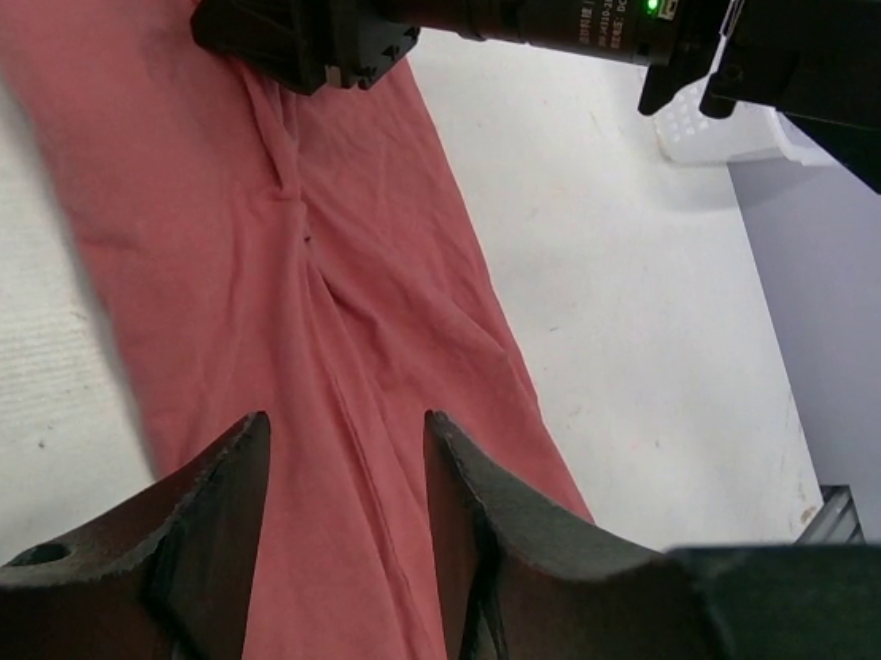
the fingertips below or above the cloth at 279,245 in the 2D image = below
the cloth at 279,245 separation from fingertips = 15.7 centimeters
